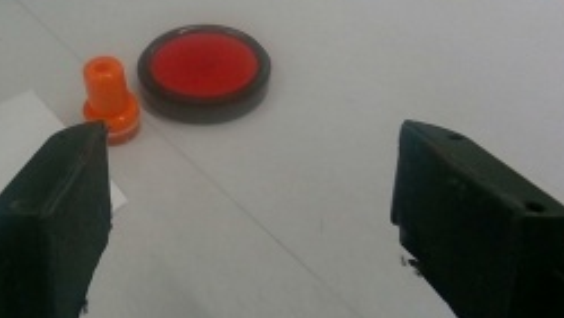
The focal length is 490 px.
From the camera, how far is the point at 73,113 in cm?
23.4

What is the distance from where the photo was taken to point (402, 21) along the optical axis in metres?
0.31

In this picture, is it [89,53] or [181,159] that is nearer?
[181,159]

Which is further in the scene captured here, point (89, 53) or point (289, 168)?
point (89, 53)

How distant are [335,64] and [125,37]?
0.407ft

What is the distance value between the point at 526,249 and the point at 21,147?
0.21m

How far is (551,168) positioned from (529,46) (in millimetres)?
97

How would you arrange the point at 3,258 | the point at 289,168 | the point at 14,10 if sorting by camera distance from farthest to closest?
the point at 14,10 → the point at 289,168 → the point at 3,258

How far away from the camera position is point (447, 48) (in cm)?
29.6

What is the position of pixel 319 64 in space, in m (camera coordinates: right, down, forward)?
(0.020, -0.053, 0.278)

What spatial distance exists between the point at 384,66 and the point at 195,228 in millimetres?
146

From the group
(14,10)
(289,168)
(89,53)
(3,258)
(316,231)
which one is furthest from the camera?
(14,10)

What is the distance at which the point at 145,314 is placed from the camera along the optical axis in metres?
0.17

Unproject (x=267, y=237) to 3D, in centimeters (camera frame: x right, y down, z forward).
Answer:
(-0.7, 3.1, 19.9)

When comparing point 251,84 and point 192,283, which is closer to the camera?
point 192,283

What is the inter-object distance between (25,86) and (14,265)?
0.693 ft

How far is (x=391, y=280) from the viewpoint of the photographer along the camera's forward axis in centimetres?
19.2

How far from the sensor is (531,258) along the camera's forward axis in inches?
2.94

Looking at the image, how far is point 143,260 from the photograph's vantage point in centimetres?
18.6

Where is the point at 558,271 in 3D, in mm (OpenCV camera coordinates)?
(38, 16, 76)

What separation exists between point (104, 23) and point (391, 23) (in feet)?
0.58

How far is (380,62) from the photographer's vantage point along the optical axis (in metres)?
0.28

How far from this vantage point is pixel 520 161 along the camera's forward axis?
24.0 centimetres
